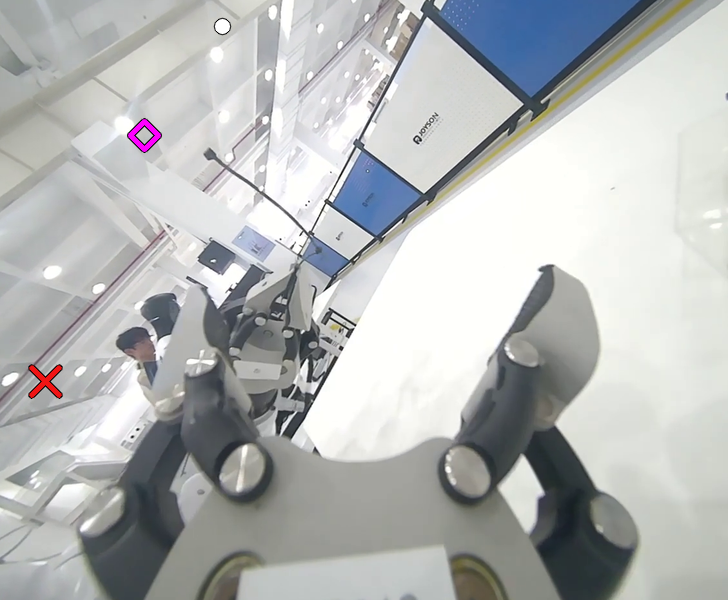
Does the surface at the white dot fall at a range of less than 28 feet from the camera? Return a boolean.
True
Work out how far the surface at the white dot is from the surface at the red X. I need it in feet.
27.5 feet
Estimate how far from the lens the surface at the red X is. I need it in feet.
21.3 feet
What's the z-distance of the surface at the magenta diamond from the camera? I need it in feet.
17.8 feet
